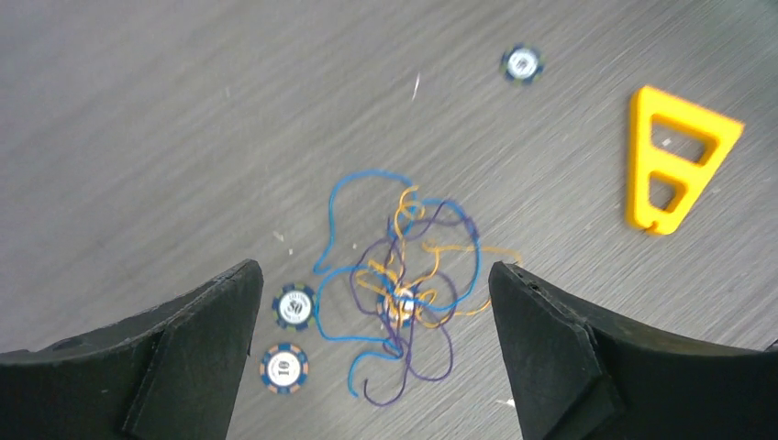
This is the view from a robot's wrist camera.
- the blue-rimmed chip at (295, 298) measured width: 0.035 m
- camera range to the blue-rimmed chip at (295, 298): 0.340 m
